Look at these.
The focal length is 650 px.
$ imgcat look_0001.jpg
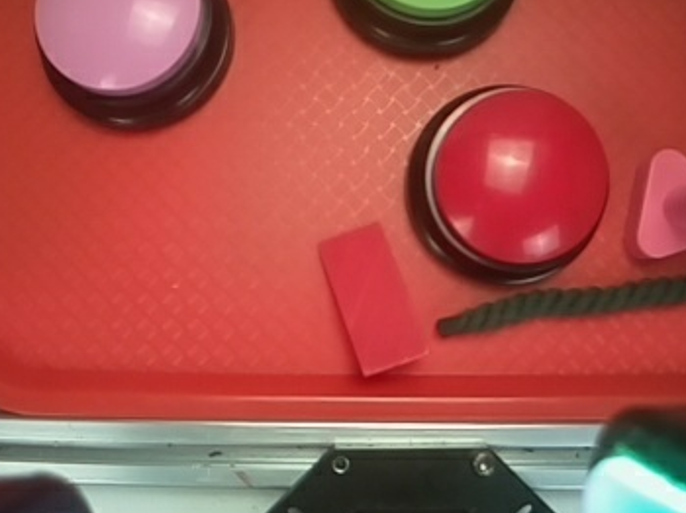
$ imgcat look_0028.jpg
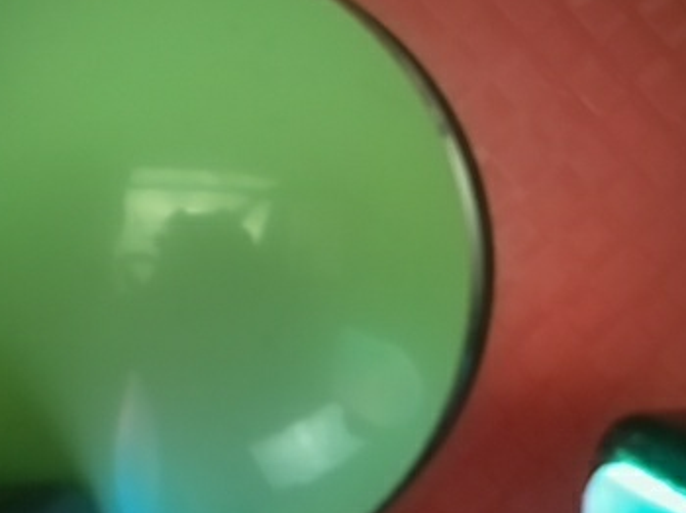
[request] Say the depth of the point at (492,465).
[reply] The depth of the point at (492,465) is 0.096 meters.
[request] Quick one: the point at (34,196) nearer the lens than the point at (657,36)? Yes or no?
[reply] yes
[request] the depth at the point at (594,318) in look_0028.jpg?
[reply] The image puts the point at (594,318) in look_0028.jpg at a depth of 0.098 meters.
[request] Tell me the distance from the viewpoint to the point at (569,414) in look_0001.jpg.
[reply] The point at (569,414) in look_0001.jpg lies at roughly 0.276 meters from the camera.
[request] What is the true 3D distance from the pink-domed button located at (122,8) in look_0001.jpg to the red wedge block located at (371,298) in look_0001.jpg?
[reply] The pink-domed button located at (122,8) in look_0001.jpg and the red wedge block located at (371,298) in look_0001.jpg are 0.157 meters apart.
